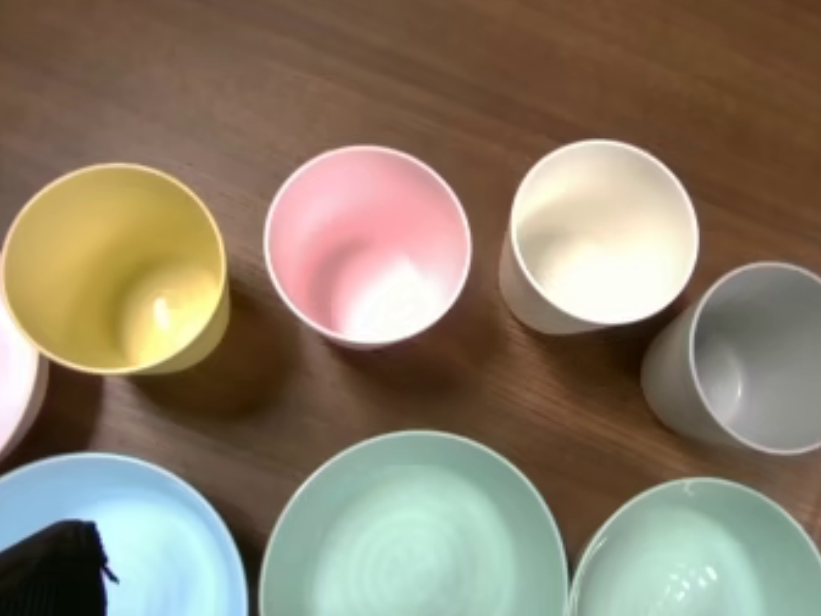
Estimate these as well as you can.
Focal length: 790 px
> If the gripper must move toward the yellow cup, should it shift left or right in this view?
Left.
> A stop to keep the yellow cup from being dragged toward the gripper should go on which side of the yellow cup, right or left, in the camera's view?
Right.
